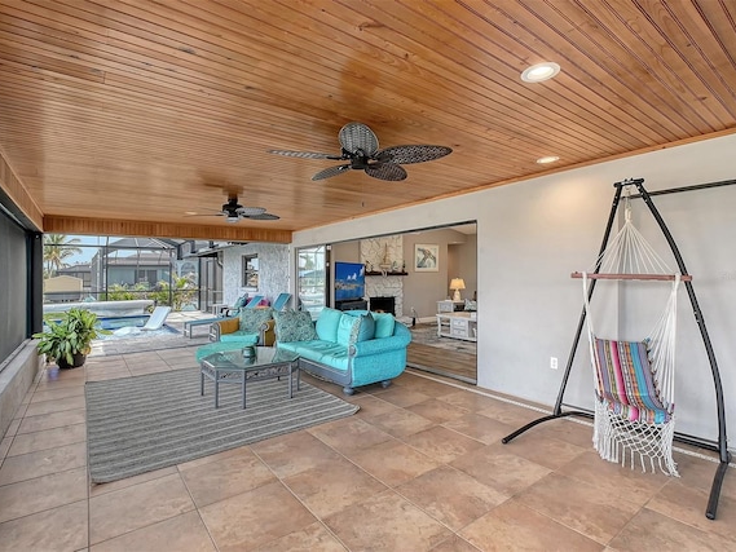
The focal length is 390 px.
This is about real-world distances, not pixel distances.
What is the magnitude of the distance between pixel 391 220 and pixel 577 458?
3.94 m

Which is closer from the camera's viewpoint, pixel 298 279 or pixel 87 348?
pixel 87 348

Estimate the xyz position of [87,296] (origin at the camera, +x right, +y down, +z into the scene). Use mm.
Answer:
(-9237, 680, 12473)

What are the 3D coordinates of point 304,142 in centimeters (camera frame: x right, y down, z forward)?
(-52, -108, 314)

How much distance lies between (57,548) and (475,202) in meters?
4.62

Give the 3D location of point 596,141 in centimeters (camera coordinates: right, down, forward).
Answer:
(182, -107, 318)

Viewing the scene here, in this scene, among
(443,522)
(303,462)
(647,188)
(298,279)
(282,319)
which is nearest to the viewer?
(443,522)

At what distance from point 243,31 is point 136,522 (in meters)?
2.54

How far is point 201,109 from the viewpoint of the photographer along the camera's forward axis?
2.47m

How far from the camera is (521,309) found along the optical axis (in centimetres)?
423

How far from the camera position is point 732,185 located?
2965mm

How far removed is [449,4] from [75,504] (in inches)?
127

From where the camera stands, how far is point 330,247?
338 inches

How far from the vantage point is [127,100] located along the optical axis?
2305 mm

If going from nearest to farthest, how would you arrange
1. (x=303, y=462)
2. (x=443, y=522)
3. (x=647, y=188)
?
(x=443, y=522), (x=303, y=462), (x=647, y=188)

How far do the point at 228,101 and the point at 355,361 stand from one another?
282cm

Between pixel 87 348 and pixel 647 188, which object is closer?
pixel 647 188

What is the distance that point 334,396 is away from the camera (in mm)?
4246

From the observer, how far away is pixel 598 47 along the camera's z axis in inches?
74.3

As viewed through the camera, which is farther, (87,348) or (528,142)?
(87,348)

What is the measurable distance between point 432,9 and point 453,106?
0.95 meters

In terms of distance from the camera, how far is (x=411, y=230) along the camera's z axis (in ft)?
18.4

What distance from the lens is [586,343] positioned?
12.2 ft
